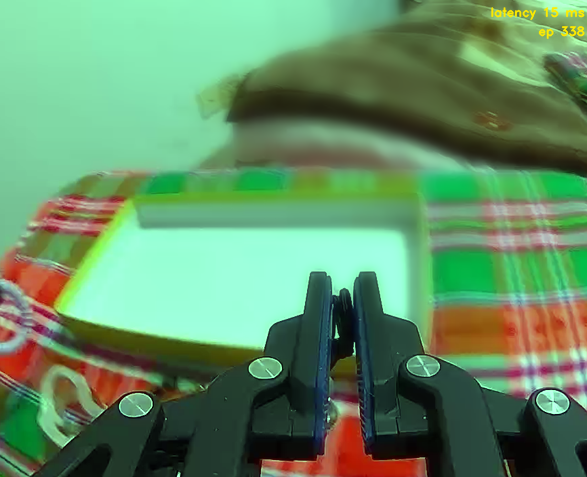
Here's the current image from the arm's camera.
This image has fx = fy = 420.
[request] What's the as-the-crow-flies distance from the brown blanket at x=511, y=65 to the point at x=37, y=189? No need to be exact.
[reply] Roughly 1.10 m
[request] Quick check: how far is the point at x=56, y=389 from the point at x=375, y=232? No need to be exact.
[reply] Roughly 0.28 m
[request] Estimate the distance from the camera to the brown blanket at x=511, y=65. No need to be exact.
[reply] Roughly 0.62 m
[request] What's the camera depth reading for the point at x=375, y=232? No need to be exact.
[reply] Roughly 0.35 m
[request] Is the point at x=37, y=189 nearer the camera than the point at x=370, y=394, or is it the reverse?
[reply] The point at x=370, y=394
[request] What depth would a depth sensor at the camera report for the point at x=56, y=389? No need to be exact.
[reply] Roughly 0.24 m
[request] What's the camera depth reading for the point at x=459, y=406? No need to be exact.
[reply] Roughly 0.06 m
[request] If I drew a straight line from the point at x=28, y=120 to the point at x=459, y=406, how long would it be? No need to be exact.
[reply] Roughly 1.06 m
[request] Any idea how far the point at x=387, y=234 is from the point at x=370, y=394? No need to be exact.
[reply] Roughly 0.28 m
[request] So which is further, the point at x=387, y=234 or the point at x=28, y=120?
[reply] The point at x=28, y=120
